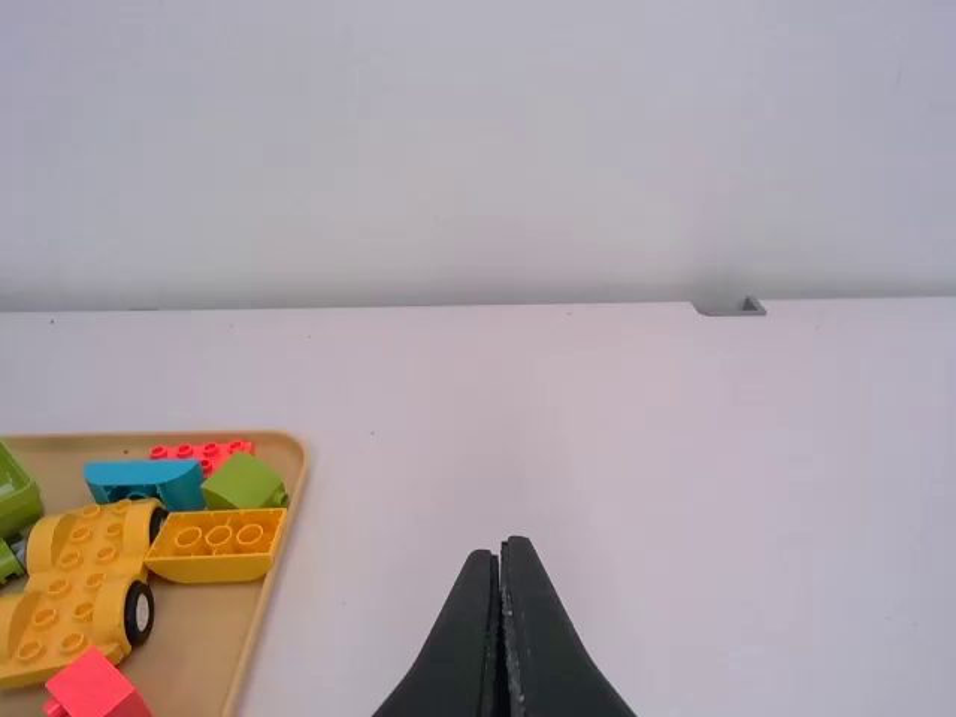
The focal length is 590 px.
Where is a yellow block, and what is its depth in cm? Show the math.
Position in the image: (218, 545)
Edge pixels: (149, 550), (279, 544)
Span in pixels = √((279 - 149)² + (550 - 544)²) = 130 px
Actual span ≈ 6.5 cm
Depth = focal length × actual span / span in pixels = 590 × 6.5 / 130 = 29.5 cm
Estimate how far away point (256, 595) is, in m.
0.298
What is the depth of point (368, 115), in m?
0.494
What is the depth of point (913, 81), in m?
0.493
